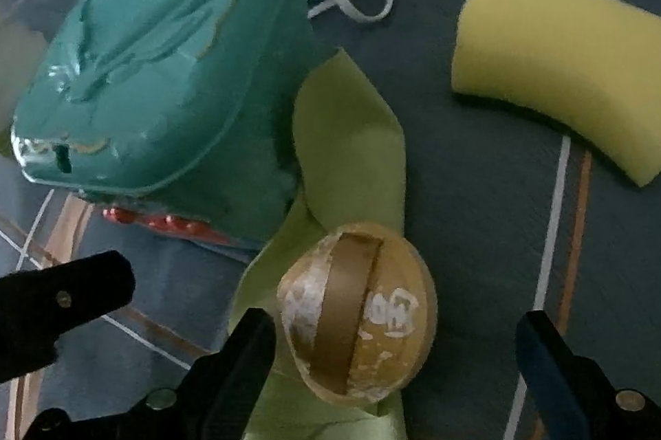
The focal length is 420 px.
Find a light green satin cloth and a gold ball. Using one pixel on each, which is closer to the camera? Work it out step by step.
Light green satin cloth: pixel (343, 137), depth ≈ 12.4 cm
Gold ball: pixel (360, 323), depth ≈ 10.0 cm
Compare the depths: 10.0 < 12.4
Closer: gold ball
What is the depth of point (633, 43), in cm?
12.9
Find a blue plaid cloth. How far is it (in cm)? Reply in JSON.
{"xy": [625, 268], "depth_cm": 12.9}
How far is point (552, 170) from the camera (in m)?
0.145
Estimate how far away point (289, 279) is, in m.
0.111
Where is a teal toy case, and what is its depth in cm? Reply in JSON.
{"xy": [157, 75], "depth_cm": 7.4}
